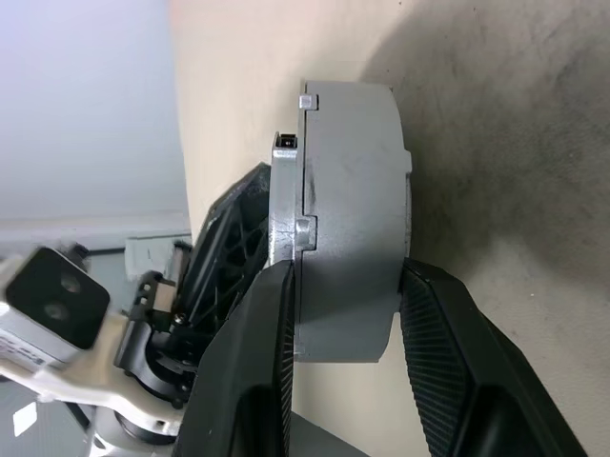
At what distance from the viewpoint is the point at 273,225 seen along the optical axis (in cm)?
9.6

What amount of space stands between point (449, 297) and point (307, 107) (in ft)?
0.186

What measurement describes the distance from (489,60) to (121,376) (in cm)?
17.9

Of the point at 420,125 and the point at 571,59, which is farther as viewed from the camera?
the point at 420,125

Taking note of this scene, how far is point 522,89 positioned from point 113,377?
180mm

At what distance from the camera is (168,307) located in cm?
16.6

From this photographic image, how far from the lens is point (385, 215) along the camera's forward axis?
0.087 meters

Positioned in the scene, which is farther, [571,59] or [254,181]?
[254,181]

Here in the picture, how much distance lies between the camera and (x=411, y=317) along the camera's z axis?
0.085m

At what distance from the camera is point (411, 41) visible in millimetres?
126

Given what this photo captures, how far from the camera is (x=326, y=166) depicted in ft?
0.292

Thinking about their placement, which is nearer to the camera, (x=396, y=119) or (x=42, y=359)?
(x=396, y=119)

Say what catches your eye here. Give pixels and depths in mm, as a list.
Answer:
- motor housing (347, 219): 87 mm

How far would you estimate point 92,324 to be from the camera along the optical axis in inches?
6.47

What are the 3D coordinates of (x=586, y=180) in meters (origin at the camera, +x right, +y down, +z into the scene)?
(0.062, -0.010, 0.081)

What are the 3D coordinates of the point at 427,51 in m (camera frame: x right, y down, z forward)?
(0.040, -0.056, 0.119)

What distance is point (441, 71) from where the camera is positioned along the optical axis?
115mm

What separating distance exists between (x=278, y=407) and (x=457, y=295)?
0.039 metres
